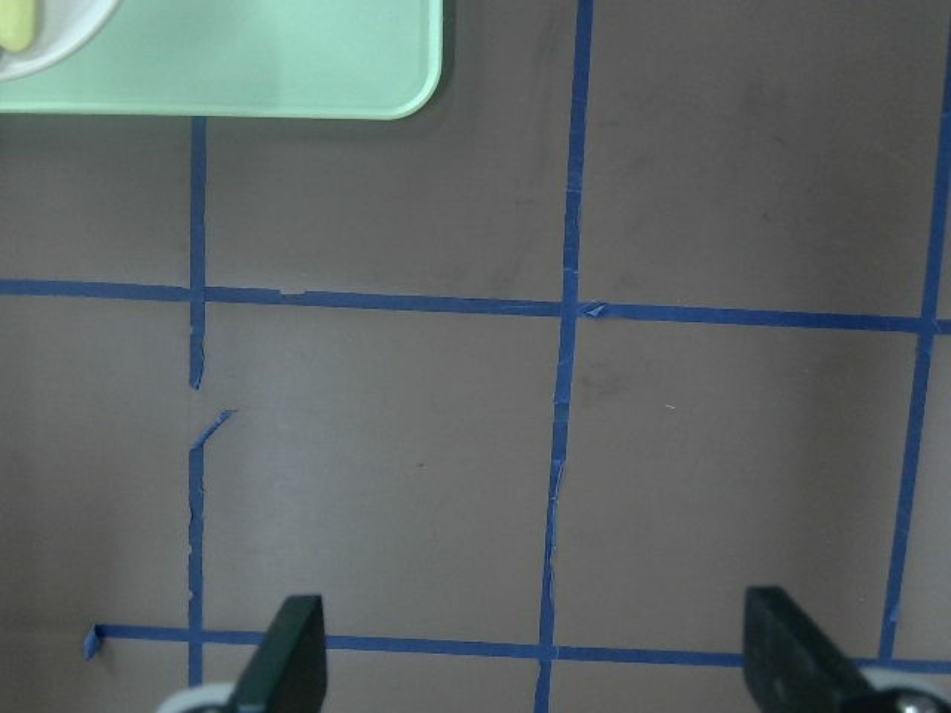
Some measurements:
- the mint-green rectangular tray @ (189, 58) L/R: left
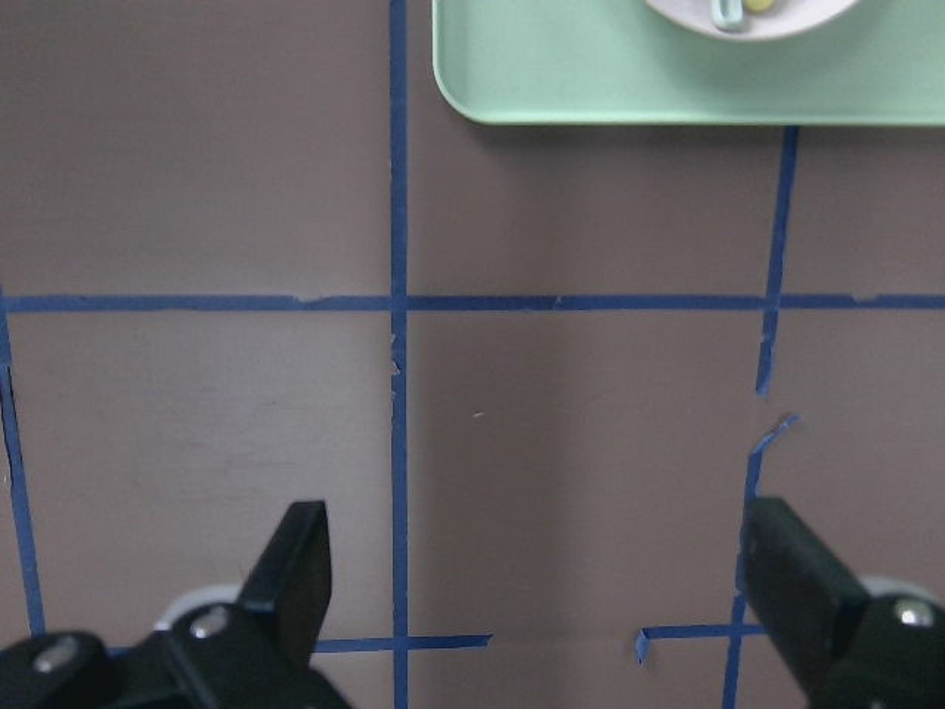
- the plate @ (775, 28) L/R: right
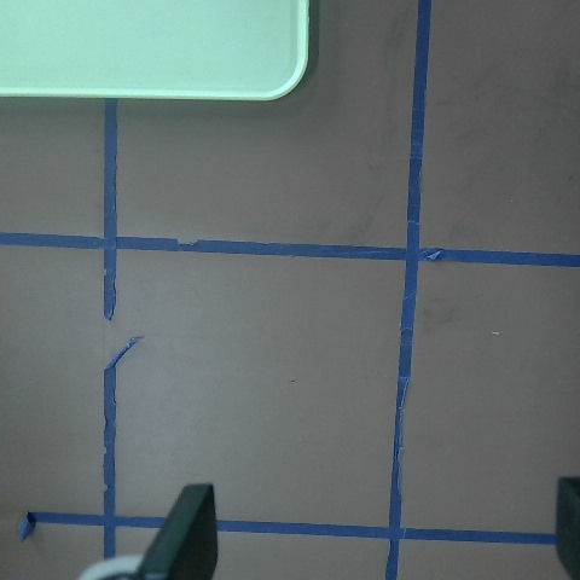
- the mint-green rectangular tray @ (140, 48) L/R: left
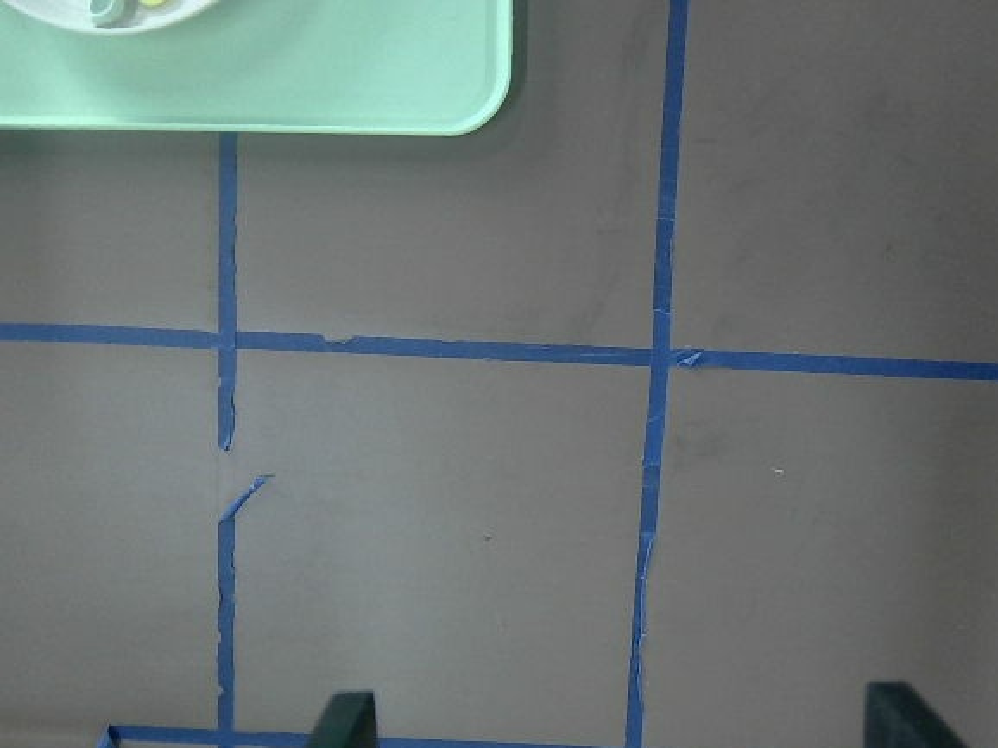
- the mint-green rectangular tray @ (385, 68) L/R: left
